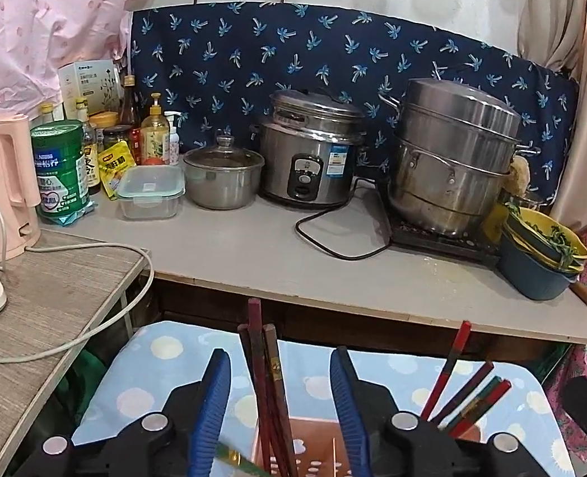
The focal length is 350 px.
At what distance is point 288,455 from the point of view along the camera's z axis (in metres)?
0.222

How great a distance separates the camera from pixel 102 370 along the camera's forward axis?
0.570m

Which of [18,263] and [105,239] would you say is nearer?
[18,263]

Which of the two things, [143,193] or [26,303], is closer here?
[26,303]

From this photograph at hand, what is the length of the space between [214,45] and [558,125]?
108.5cm

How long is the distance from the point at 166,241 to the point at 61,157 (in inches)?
11.12

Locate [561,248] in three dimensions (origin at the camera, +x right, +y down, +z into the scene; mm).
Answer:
(544, 7, 542)

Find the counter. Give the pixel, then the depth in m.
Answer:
(255, 250), 0.638 m

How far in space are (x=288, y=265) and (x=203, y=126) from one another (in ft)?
2.217

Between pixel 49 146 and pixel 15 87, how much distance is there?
20.1 centimetres

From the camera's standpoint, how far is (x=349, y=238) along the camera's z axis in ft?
2.413

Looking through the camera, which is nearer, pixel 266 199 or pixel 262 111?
pixel 266 199

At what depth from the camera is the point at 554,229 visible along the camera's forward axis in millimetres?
592

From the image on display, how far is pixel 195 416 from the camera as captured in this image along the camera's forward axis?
7.5 cm

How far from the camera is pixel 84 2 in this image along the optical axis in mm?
611

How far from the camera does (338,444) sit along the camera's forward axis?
0.240m

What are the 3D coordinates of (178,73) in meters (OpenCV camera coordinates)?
(-0.355, -0.531, 0.958)

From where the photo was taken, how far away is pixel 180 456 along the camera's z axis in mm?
63
